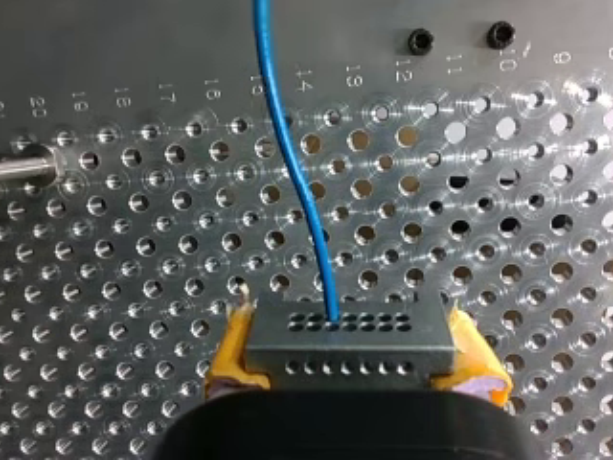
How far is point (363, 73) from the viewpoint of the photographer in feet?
0.767

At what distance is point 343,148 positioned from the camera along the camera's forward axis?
241 mm

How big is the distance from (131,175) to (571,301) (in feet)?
0.647

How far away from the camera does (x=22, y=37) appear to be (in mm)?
259

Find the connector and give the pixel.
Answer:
(351, 326)

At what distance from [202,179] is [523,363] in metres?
0.161

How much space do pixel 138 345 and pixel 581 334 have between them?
0.200 meters

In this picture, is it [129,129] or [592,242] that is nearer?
[592,242]

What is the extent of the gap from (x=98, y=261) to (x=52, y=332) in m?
0.045

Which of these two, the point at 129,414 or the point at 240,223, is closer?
the point at 240,223

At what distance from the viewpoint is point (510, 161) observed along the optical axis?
22.9 cm

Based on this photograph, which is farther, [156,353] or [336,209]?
[156,353]

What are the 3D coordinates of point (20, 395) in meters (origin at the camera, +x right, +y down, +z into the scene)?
(-0.142, 0.083, 0.296)

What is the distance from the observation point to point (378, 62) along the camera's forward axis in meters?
0.232

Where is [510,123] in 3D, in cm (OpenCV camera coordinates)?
(8.1, -4.2, 22.8)

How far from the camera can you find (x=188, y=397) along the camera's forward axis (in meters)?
0.278

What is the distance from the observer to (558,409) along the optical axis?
0.246 meters

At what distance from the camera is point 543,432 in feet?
0.814
